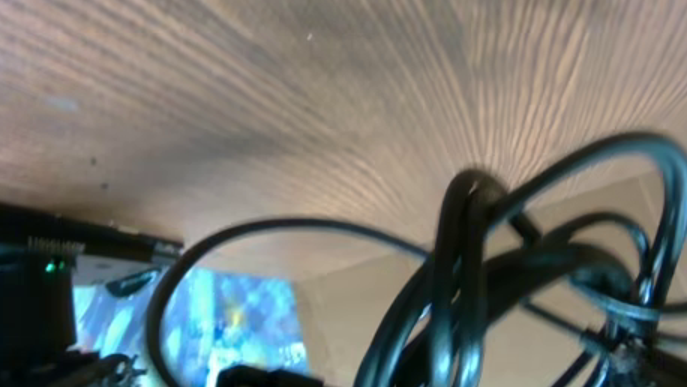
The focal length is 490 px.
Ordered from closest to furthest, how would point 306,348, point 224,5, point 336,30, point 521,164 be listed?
point 224,5 → point 336,30 → point 521,164 → point 306,348

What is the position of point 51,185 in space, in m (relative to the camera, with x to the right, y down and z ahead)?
(-0.176, -0.005, 0.306)

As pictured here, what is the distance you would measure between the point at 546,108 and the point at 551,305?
1.494 feet

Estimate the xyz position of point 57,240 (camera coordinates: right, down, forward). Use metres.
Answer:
(-0.189, 0.032, 0.334)

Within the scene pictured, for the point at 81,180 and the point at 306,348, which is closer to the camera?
the point at 81,180

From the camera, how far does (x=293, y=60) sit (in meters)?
0.24

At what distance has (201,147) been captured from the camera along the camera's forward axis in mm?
307

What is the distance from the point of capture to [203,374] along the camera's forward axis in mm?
877

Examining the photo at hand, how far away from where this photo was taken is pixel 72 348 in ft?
1.05

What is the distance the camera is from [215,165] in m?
0.34

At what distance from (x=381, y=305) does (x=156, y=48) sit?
2.165ft

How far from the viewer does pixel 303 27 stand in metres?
0.22

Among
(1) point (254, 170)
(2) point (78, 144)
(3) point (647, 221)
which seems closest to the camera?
(2) point (78, 144)

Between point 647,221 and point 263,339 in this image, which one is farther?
point 263,339

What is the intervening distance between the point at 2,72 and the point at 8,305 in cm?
15.7

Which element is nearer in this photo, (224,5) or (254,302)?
(224,5)

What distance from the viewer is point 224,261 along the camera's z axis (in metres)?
0.59

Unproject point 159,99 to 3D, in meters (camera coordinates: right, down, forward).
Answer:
(-0.090, -0.046, 0.249)

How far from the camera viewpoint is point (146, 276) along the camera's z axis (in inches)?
17.58

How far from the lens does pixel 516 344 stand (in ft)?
2.39

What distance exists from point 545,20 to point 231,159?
210 mm

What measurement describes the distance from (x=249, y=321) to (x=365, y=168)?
21.87 inches

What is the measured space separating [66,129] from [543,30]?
0.26m
